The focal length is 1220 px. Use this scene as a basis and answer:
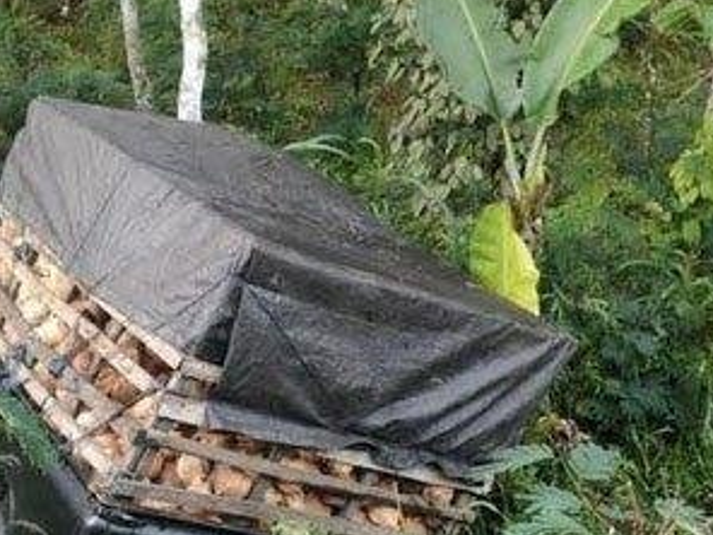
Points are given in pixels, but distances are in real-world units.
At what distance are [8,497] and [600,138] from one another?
6431mm

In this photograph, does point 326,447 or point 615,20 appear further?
point 615,20

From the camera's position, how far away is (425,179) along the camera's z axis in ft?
25.2

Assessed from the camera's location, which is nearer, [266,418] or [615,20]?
[266,418]

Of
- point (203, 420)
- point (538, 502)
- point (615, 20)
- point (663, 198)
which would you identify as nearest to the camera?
point (538, 502)

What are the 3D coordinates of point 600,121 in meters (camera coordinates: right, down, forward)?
(1.95, -1.18, 10.26)

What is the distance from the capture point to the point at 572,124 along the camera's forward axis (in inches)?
392

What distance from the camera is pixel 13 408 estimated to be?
2943mm

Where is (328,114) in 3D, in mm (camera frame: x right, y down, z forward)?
(-271, -1444, 11600)

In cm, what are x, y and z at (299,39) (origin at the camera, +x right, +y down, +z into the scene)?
(-59, -234, 1260)

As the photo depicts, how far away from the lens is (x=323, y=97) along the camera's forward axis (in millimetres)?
12229

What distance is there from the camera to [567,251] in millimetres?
7094

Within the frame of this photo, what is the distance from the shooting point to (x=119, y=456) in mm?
4333

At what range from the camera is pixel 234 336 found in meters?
4.17

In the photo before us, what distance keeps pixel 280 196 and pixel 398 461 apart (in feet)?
4.71

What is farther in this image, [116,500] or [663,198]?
[663,198]

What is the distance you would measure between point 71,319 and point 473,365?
1.61 m

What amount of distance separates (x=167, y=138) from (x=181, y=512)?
2173 millimetres

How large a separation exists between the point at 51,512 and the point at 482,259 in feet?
7.96

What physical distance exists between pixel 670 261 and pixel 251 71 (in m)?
5.70

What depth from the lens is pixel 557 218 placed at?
738 cm

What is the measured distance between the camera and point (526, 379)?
15.4ft

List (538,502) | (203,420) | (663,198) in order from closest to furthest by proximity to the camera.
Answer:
(538,502)
(203,420)
(663,198)
